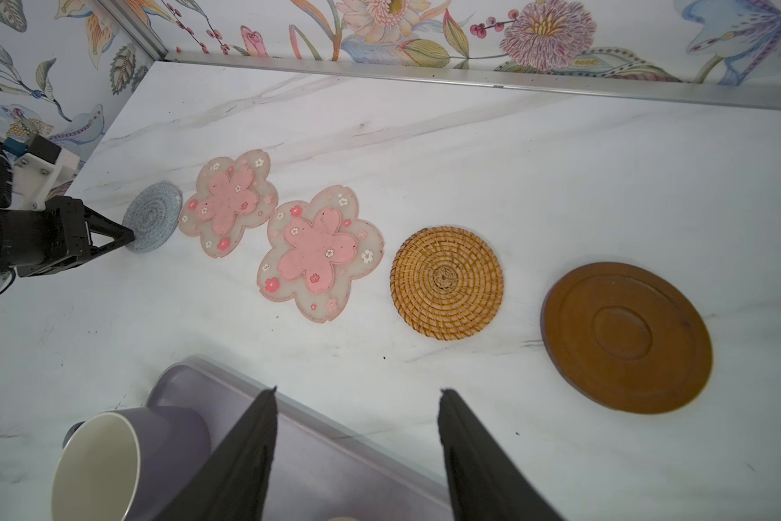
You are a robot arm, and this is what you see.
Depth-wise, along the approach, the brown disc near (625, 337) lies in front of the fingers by 123mm.
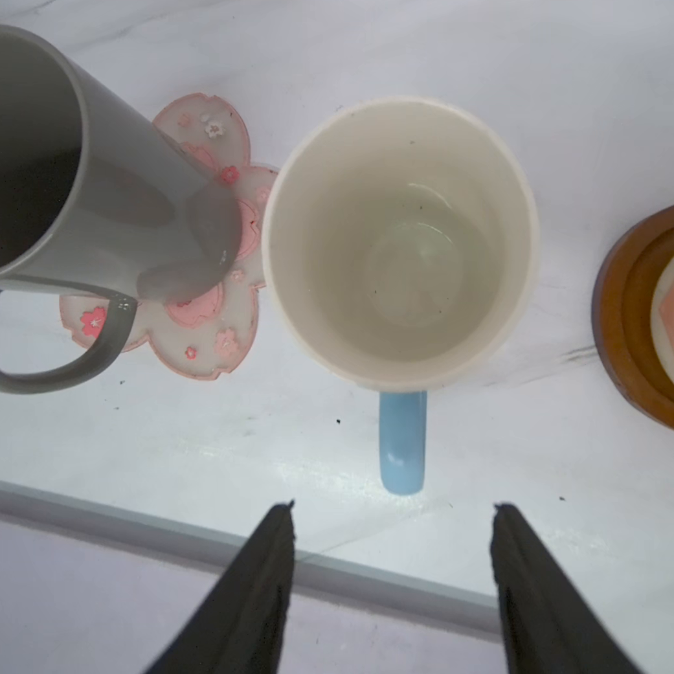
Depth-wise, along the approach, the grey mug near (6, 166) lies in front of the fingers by 109mm.
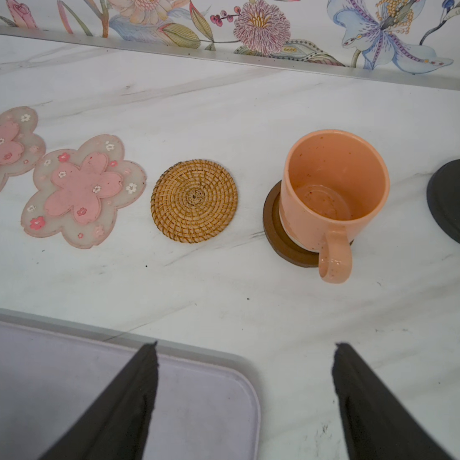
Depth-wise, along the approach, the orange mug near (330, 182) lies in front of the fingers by 232mm.
